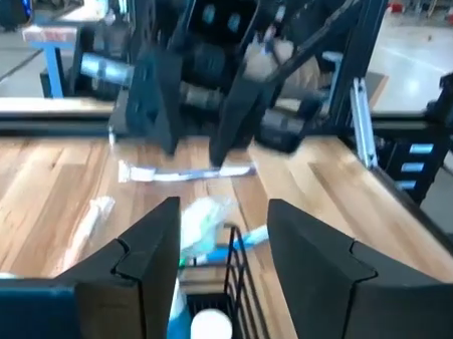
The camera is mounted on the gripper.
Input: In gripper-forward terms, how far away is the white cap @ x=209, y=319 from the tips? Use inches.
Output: Approx. 1.7 inches.
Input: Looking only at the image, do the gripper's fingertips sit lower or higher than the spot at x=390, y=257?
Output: Higher.
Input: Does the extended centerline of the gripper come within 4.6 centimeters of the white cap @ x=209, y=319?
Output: No
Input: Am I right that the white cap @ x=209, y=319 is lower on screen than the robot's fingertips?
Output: Yes.
